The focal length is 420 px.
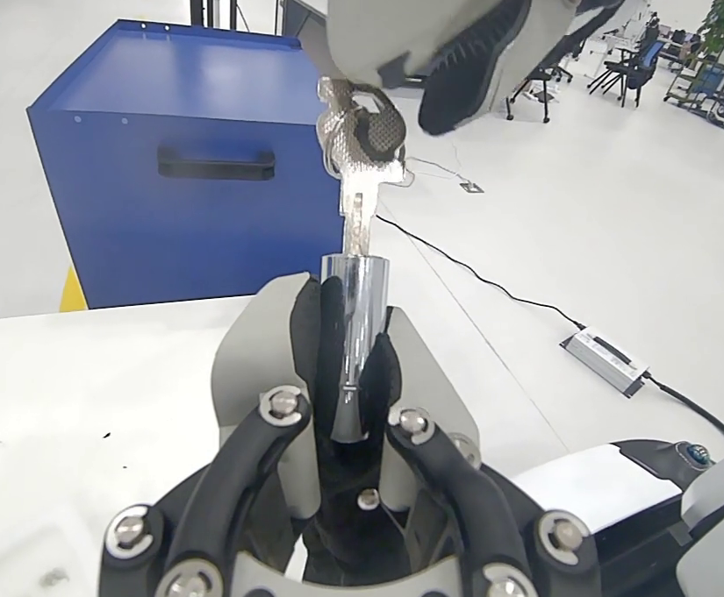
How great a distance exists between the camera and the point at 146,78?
0.600m

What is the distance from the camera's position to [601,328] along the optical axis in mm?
1755

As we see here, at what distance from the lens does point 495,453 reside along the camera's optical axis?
118.0cm

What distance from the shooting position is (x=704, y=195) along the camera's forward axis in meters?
3.328

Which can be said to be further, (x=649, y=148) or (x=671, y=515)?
(x=649, y=148)

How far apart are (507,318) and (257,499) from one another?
1724 millimetres

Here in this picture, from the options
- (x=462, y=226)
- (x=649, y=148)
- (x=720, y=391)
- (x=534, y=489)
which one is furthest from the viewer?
(x=649, y=148)

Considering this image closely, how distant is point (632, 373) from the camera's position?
4.728ft

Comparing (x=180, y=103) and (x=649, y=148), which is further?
(x=649, y=148)

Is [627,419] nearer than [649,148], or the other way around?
[627,419]

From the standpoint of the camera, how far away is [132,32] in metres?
0.836

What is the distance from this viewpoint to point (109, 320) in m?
0.508

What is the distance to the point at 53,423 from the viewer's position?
1.276ft

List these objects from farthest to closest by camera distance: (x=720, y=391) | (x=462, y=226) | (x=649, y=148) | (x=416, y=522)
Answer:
1. (x=649, y=148)
2. (x=462, y=226)
3. (x=720, y=391)
4. (x=416, y=522)

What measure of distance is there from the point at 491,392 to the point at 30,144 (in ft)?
8.107

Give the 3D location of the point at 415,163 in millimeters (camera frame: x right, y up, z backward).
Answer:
(348, 879, -2780)

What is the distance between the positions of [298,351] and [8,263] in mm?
1792

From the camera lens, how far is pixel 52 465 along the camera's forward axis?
0.358 meters

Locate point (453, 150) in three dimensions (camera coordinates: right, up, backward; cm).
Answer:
(66.5, 108.0, -311.3)

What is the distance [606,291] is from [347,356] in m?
2.203

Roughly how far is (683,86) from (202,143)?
7576 millimetres

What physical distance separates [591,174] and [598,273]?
145.9 cm

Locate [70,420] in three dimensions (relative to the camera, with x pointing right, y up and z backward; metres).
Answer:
(-0.291, -0.121, -0.397)
